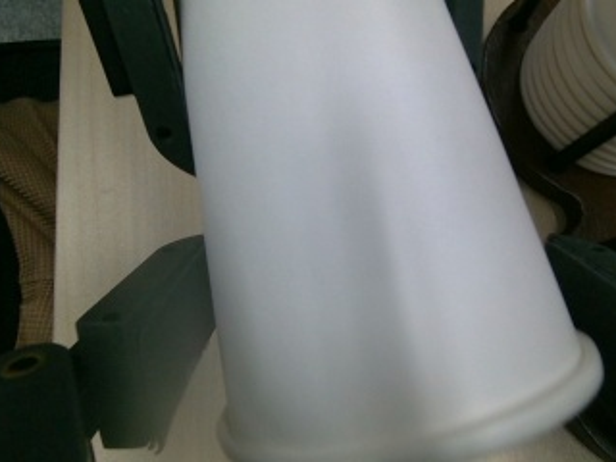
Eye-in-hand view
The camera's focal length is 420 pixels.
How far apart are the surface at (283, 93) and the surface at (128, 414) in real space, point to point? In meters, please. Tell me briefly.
Around 0.054 m, point to point.
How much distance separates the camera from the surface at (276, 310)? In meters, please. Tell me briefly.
I'd say 0.063 m.
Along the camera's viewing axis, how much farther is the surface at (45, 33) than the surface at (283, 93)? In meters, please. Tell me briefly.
Around 0.863 m deeper.
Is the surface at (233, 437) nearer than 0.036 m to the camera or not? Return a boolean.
false
